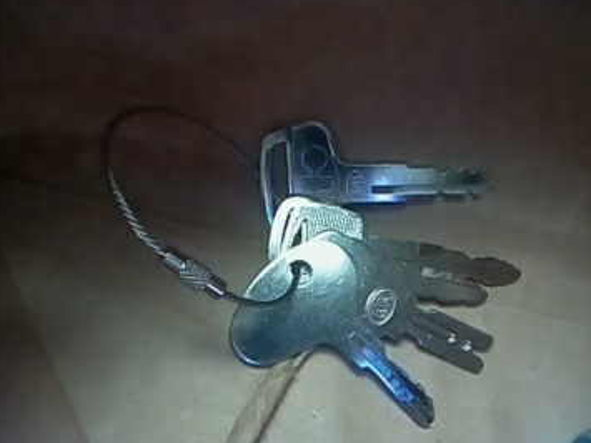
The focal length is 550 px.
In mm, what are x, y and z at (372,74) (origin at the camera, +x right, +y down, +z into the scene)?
(16, -32, 121)

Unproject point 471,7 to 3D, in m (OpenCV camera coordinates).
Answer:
(0.033, -0.040, 0.106)

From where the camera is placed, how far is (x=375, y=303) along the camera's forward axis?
12.9cm

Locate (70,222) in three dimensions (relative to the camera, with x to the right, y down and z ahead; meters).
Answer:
(-0.056, 0.000, 0.137)

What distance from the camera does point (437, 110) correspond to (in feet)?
0.412

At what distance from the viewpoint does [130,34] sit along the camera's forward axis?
11.4cm

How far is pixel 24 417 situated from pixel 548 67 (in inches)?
5.21

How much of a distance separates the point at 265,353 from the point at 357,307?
24 millimetres

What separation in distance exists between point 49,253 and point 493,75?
4.30 inches

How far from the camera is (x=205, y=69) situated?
4.76 inches

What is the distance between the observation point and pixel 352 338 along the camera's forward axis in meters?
0.126

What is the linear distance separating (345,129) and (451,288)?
46mm

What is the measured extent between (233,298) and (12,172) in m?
0.065

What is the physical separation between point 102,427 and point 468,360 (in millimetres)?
85

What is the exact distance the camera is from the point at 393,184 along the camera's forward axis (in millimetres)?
136

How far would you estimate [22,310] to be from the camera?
12.6cm

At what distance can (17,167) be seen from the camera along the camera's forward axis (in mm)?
138

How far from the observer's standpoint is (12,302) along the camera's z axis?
0.127 m

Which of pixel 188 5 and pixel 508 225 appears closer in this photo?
pixel 188 5
